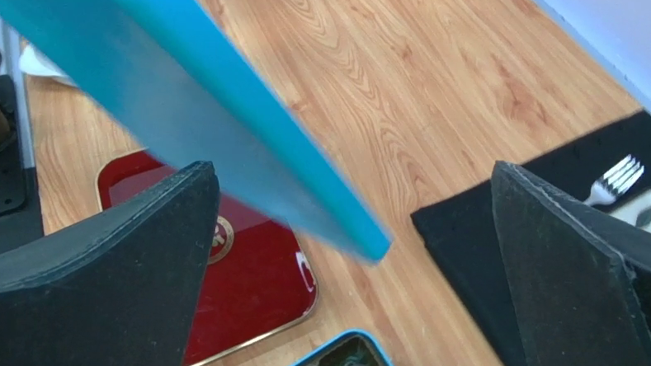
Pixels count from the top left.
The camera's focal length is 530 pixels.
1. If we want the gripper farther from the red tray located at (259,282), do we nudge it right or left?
Right
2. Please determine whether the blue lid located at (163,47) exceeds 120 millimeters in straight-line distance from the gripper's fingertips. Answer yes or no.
No
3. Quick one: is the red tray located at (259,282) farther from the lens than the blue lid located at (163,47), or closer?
Farther
